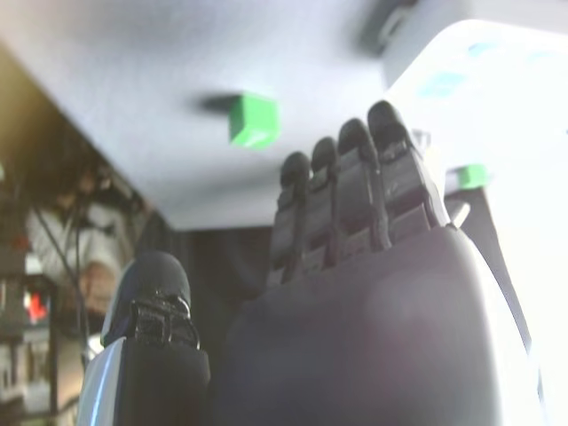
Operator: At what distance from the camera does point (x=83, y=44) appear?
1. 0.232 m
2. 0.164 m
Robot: 2
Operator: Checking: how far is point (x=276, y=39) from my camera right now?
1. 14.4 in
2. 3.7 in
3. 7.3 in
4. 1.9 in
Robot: 3
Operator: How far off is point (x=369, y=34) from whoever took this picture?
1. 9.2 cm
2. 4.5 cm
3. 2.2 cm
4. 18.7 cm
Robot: 4
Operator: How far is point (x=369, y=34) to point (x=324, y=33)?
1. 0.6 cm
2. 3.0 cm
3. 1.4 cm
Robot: 2
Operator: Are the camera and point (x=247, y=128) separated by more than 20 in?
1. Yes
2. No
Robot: 2
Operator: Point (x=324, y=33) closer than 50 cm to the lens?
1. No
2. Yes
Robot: 2
